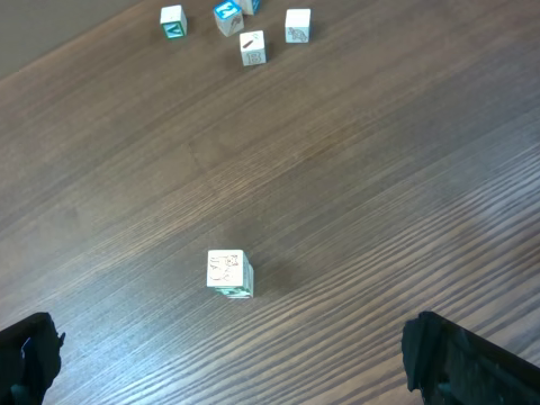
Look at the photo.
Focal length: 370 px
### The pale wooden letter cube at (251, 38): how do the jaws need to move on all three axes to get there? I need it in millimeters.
right by 20, up by 56 and forward by 441

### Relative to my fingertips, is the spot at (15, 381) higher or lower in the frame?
lower

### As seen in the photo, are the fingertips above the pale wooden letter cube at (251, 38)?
no

